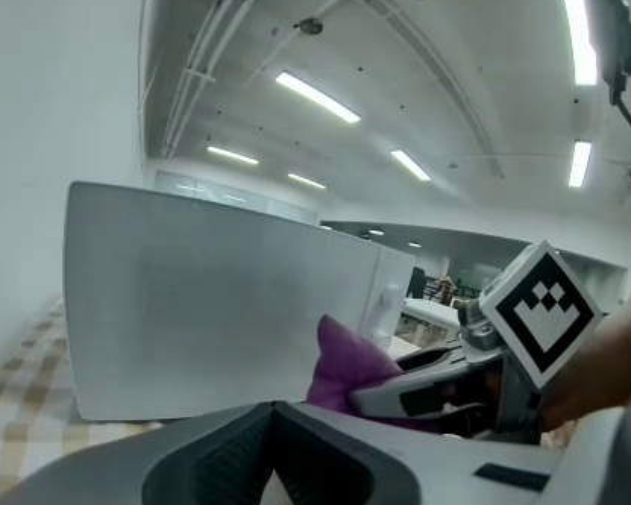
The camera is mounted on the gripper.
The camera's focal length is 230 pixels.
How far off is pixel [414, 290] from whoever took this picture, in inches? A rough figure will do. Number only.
180

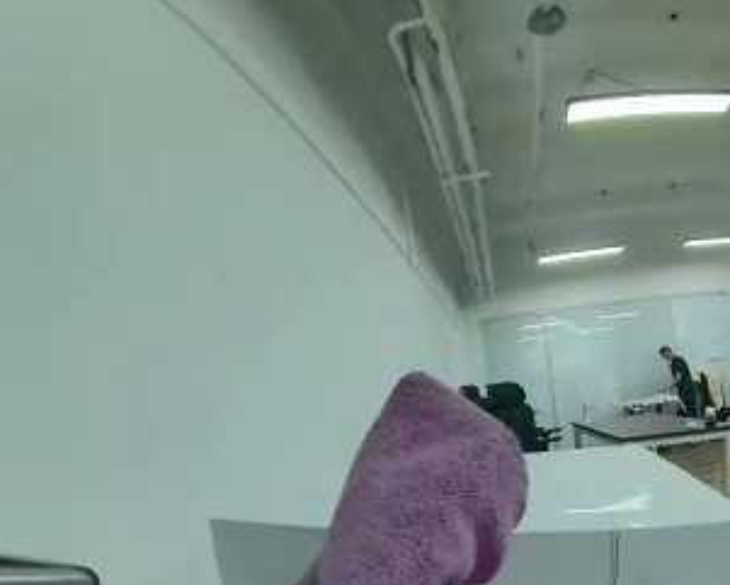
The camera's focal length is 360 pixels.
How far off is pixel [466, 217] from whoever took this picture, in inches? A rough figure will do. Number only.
137

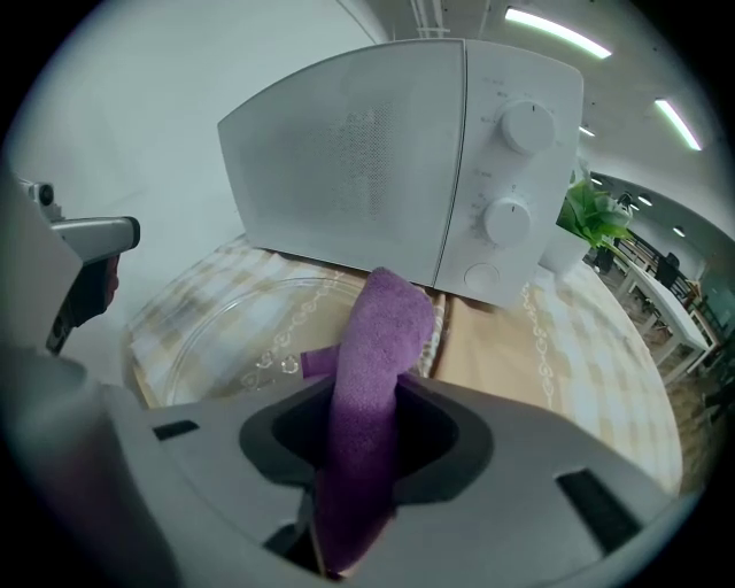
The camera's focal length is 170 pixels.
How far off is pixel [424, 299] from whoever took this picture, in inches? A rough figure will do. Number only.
4

